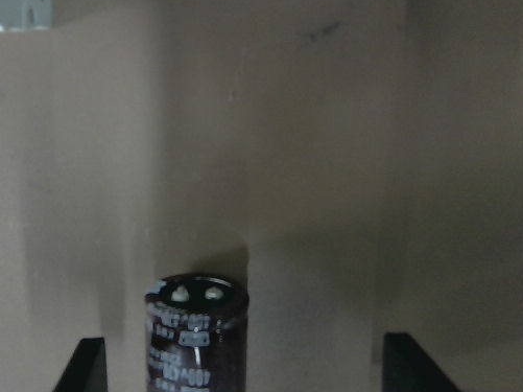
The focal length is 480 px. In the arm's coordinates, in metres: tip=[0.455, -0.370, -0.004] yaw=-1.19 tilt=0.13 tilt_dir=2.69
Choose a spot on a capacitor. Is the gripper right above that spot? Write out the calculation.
Capacitor: at (195, 352)
Going straight down, the gripper lands at: (240, 350)
Gap right in the image ≈ -0.012 m
Gap up in the image ≈ 0.017 m
Image right, in the arm's axes = (cos(yaw), sin(yaw)) = (cos(-1.19), sin(-1.19)) = (0.372, -0.928)
Image up, in the arm's axes = (-sin(yaw), cos(yaw)) = (0.928, 0.372)
Move = gap right * image right + gap up * image up = -0.012 * (0.372, -0.928) + 0.017 * (0.928, 0.372) = (0.011, 0.017) m
Goal = tip + move = (0.455, -0.370) + (0.011, 0.017) = (0.466, -0.353) m
Length of the move = sqrt(0.011^2 + 0.017^2) = 0.02025 m
Lined up (within 0.02 m)? 0.02025 >= 0.02, so no
